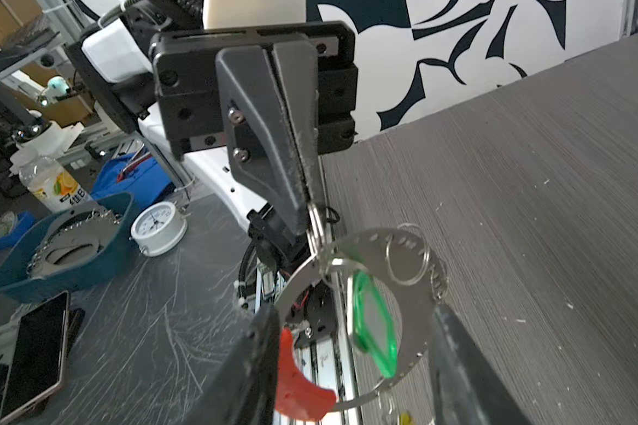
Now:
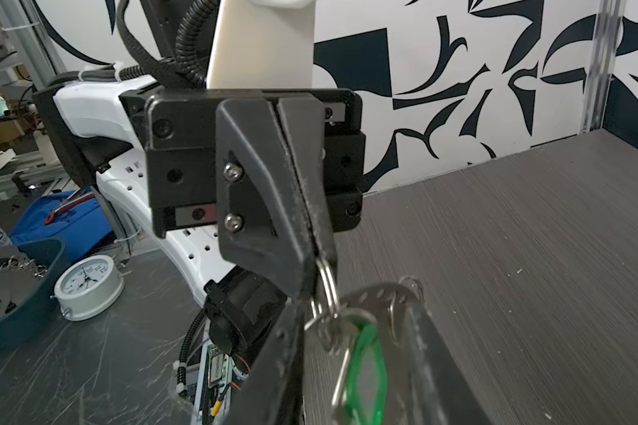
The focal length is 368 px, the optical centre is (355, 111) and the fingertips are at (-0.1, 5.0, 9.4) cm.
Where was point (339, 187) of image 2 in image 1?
[333, 115]
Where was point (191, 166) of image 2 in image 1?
[198, 105]
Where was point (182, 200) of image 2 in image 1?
[195, 132]
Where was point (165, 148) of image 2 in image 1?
[173, 94]
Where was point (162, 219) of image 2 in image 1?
[180, 148]
